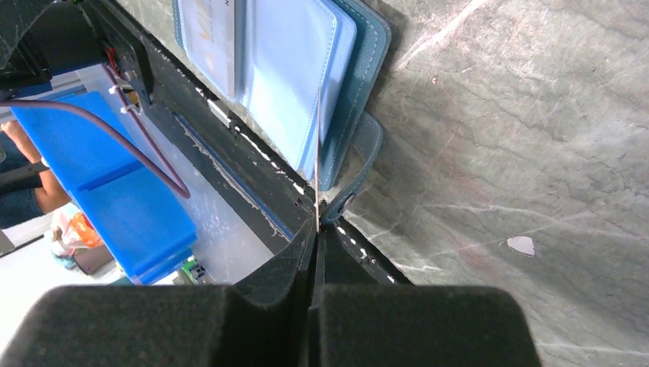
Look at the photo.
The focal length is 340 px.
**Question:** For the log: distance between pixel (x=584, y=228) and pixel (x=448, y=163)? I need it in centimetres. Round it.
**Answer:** 5

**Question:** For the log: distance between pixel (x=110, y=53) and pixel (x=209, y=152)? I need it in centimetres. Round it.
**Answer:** 16

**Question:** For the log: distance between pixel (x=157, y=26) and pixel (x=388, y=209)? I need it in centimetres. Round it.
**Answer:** 24

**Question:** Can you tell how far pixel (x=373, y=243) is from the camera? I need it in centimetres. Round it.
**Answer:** 20

